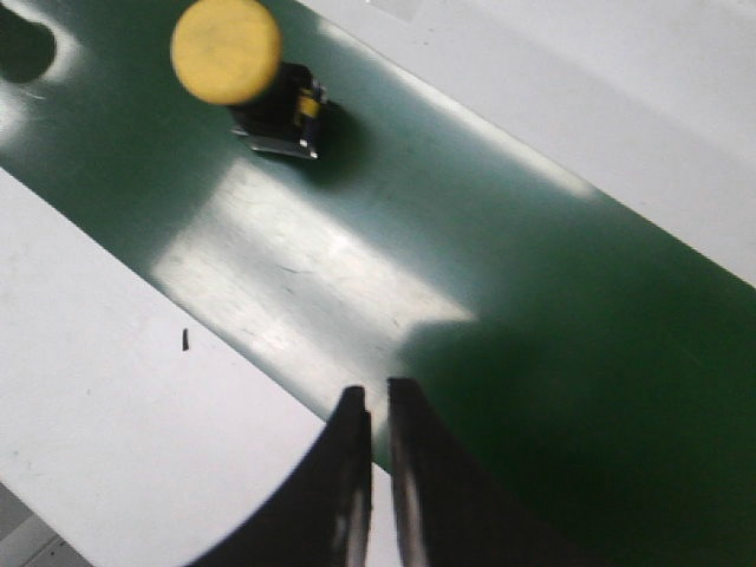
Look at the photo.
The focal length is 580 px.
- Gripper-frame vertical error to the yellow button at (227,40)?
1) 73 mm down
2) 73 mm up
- 2) 73 mm up
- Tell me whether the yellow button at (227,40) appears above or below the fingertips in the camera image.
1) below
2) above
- 2) above
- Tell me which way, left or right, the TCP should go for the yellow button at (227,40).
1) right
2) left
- 2) left
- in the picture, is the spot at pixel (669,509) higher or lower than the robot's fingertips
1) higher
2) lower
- 2) lower
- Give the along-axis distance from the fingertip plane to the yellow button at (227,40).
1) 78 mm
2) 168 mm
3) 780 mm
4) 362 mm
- 1) 78 mm
